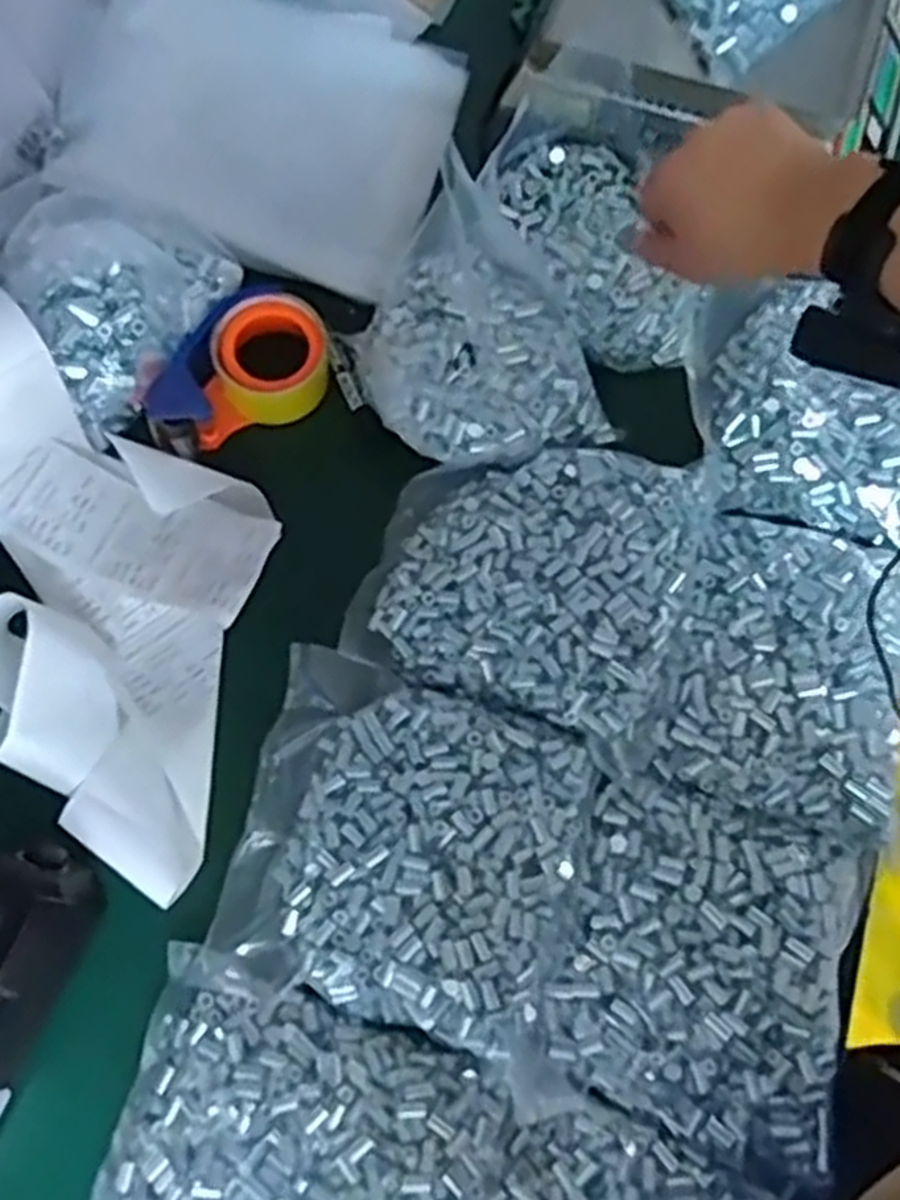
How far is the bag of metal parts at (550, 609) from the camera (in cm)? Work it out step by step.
Opposite edges: (398, 503), (679, 629)
Real size ~ 21.1 cm
Size in pixels = sqrt((679 - 398)**2 + (629 - 503)**2) = 308 px
Focal length ~ 1000 px
Depth = focal length * real size / size in pixels = 1000 * 21.1 / 308 = 68.5 cm
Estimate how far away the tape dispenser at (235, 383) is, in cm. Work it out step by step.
Opposite edges: (142, 404), (330, 339)
Real size ~ 14.3 cm
Size in pixels = sqrt((330 - 142)**2 + (404 - 339)**2) = 199 px
Depth = focal length * real size / size in pixels = 1000 * 14.3 / 199 = 71.9 cm
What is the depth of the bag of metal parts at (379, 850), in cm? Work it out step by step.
Opposite edges: (459, 698), (361, 1018)
Real size ~ 20.8 cm
Size in pixels = sqrt((459 - 361)**2 + (1018 - 698)**2) = 335 px
Depth = focal length * real size / size in pixels = 1000 * 20.8 / 335 = 62.1 cm
